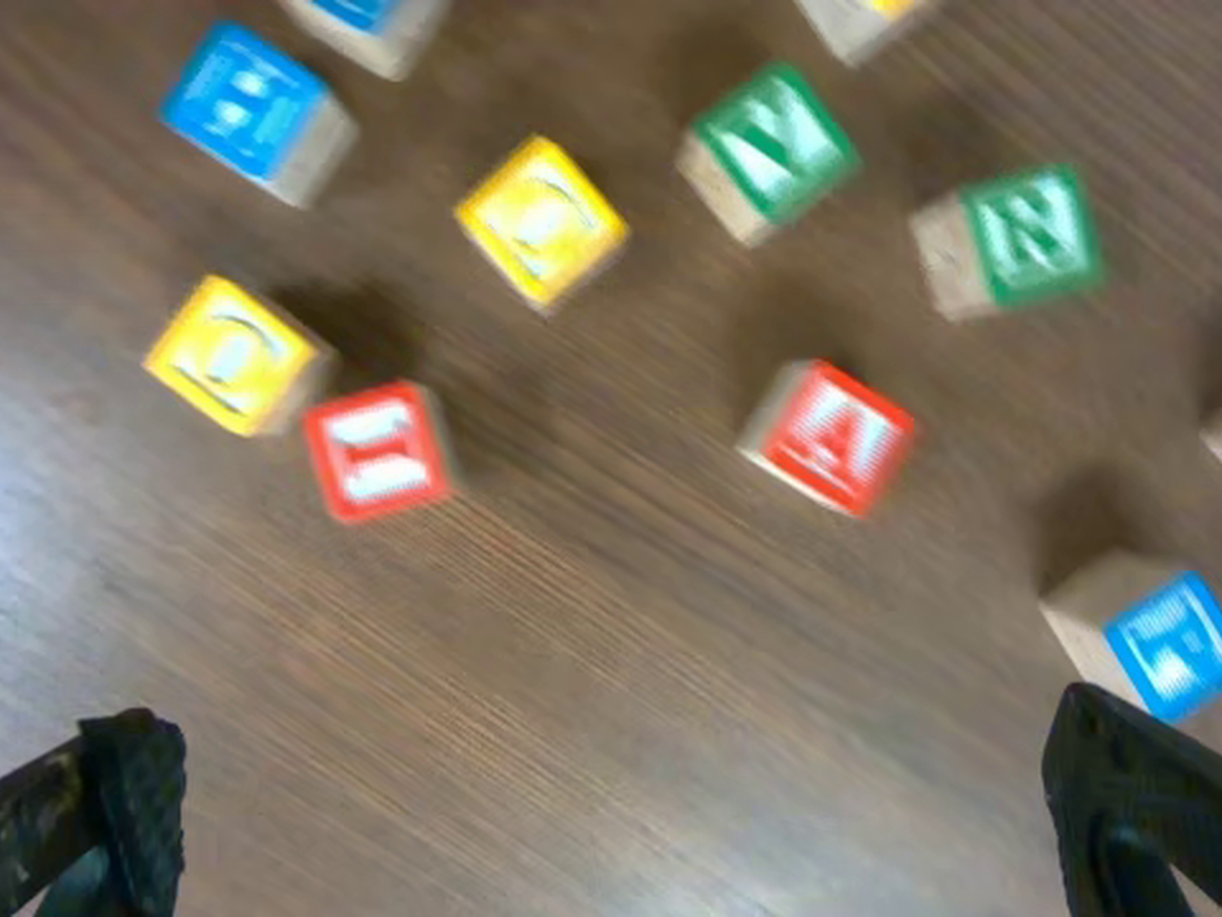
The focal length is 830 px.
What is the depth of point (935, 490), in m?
0.247
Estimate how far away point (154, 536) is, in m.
0.243
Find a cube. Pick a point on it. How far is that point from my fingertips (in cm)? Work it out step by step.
Where the fingertips would meet: pixel (581, 752), depth ~ 9.5 cm
Cube: pixel (250, 105), depth ~ 20.7 cm
Forward = object depth - fingertip depth = 20.7 - 9.5 = 11.2 cm
Right of the fingertips ~ -8.5 cm
Down from the fingertips ~ -12.3 cm
Total distance = sqrt(forward**2 + right**2 + down**2) = sqrt(11.2**2 + (-8.5)**2 + (-12.3)**2) = 18.7 cm
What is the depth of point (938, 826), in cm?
25.3
